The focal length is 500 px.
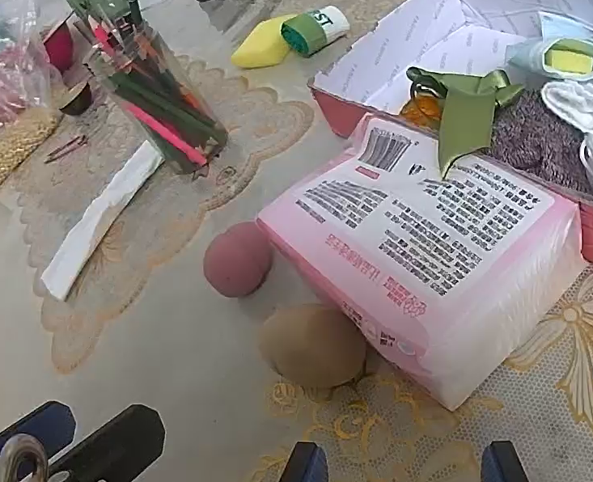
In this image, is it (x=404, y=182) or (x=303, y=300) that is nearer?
(x=404, y=182)

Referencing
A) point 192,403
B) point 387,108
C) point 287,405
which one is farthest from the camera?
point 387,108

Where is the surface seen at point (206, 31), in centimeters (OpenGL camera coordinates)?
(-14.1, 30.4, -67.1)

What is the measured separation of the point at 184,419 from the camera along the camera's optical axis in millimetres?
282

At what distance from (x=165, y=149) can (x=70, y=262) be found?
5.31 inches

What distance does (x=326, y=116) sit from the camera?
0.36 metres

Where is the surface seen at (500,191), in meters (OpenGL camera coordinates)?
(0.085, 0.023, -0.198)

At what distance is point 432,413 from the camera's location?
0.704 feet

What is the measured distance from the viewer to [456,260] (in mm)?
189

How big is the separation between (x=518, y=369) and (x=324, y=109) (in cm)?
22.6

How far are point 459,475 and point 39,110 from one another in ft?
2.68

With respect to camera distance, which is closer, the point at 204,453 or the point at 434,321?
the point at 434,321

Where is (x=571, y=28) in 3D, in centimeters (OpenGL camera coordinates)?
(18.3, 16.1, -29.4)

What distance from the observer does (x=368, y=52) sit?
358 mm

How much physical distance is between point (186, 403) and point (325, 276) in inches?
5.19

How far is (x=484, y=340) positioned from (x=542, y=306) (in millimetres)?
40

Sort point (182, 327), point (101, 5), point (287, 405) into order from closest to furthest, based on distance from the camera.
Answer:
point (287, 405) < point (182, 327) < point (101, 5)

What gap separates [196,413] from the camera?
0.918 ft

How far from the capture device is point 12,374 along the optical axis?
1.352ft

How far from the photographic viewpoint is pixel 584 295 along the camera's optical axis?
21.2cm

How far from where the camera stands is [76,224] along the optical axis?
0.49m

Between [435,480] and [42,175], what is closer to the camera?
[435,480]

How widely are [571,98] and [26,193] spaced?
2.244ft
